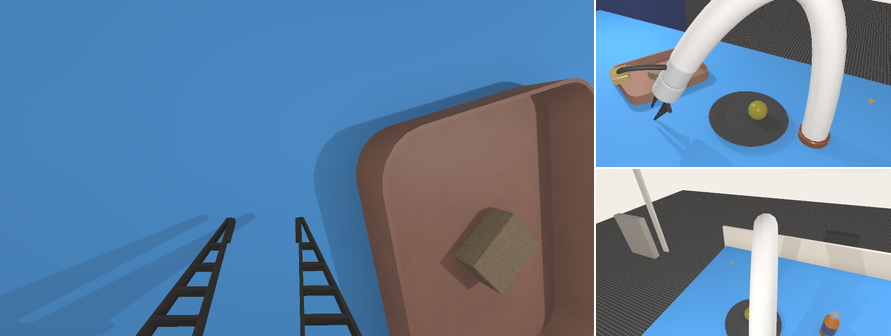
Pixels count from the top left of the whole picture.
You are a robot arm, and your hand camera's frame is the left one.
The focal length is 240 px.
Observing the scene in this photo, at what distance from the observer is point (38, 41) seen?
131 millimetres

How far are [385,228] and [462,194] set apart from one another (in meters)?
0.10

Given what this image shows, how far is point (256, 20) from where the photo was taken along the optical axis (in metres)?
0.16

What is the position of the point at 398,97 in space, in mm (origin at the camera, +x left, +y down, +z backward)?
(-81, -56, -192)

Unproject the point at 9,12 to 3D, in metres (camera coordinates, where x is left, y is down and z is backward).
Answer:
(0.151, -0.082, -0.126)

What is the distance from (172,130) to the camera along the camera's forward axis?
0.505 ft

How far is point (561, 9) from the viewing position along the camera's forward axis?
0.728ft

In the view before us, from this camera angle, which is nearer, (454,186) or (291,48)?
(291,48)

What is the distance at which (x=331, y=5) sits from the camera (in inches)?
6.61

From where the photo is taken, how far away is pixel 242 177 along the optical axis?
0.556 ft

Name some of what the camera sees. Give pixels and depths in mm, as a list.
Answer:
- box (496,249): 212 mm
- tray (456,191): 218 mm

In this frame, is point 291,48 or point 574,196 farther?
point 574,196

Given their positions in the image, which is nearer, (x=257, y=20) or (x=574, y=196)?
(x=257, y=20)

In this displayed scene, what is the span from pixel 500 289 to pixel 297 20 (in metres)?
0.29

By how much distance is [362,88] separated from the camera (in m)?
0.18

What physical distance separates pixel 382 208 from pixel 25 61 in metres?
0.23

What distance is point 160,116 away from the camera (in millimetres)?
151

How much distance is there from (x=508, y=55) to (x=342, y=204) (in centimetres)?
20.1
